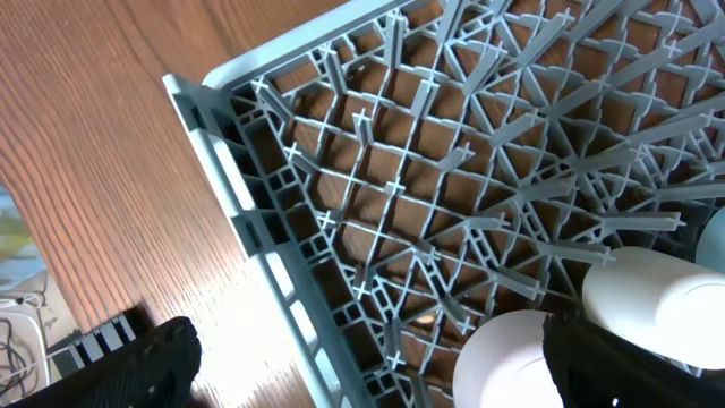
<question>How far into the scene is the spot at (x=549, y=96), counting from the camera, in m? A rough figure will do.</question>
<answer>0.32 m.</answer>
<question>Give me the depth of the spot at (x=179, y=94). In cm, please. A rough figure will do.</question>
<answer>24 cm.</answer>
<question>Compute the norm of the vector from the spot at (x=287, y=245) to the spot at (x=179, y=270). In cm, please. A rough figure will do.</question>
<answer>12 cm.</answer>
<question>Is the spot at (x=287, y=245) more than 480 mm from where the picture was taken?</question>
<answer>No.</answer>
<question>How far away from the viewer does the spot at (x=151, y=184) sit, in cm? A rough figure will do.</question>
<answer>35 cm.</answer>
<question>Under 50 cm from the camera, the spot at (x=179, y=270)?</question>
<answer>Yes.</answer>
